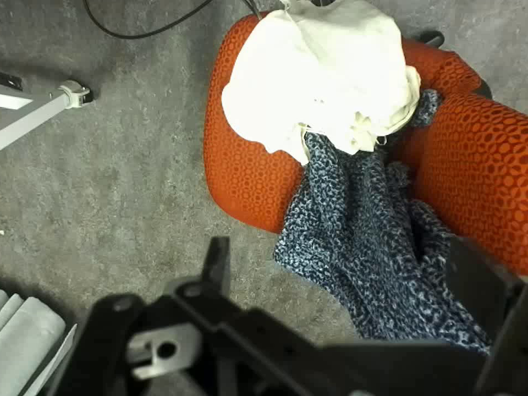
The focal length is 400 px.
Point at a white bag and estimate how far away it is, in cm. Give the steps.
Pixel: (317, 82)
Edge pixels: (248, 36), (402, 125)
Apparent size = √((402 - 248)² + (125 - 36)²) = 178 px
Actual size ≈ 34.1 cm
Distance from the camera = focal length × actual size / apparent size = 400 × 34.1 / 178 = 76.6 cm
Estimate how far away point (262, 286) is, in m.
1.84
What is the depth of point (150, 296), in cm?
201.7
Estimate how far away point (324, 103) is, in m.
0.72
